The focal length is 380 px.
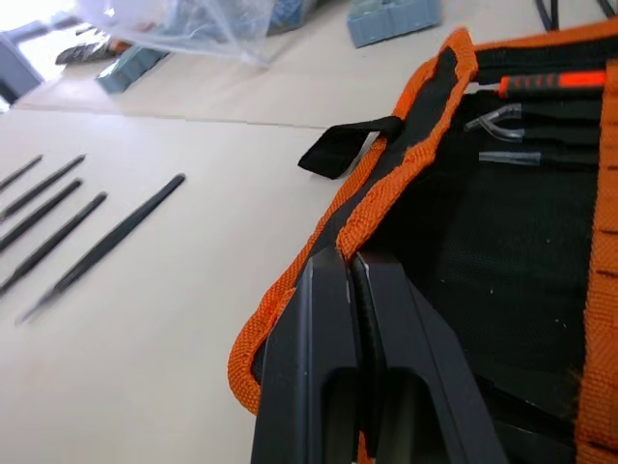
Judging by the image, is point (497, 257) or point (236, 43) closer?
point (497, 257)

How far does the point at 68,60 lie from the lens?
2.061 feet

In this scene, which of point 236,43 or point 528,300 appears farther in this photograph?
point 236,43

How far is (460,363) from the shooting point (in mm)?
61

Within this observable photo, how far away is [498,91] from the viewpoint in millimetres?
177

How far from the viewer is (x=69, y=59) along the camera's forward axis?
24.60 inches

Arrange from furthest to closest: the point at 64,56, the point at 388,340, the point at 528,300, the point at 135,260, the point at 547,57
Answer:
1. the point at 64,56
2. the point at 135,260
3. the point at 547,57
4. the point at 528,300
5. the point at 388,340

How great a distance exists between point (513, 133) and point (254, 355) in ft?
0.468

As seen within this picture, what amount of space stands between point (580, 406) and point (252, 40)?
31.4 centimetres

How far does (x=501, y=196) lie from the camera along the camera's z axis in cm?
14.9

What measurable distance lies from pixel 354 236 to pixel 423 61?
19.7cm

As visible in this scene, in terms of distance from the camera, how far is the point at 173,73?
432 millimetres

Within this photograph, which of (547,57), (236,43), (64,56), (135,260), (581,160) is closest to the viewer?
(581,160)

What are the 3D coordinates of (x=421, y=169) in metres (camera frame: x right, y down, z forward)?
(0.036, -0.019, 0.120)

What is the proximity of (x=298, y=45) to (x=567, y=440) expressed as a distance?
0.351 metres

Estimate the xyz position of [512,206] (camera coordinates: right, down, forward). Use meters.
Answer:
(0.079, -0.009, 0.144)

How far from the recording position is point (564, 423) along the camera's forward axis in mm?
83

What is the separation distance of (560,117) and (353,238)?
122mm

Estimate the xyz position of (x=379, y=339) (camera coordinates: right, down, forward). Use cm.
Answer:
(1.2, 1.8, 6.3)

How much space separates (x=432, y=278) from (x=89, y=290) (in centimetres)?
18.4

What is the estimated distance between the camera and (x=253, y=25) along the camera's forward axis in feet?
0.984

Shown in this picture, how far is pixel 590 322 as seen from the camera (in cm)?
10.0
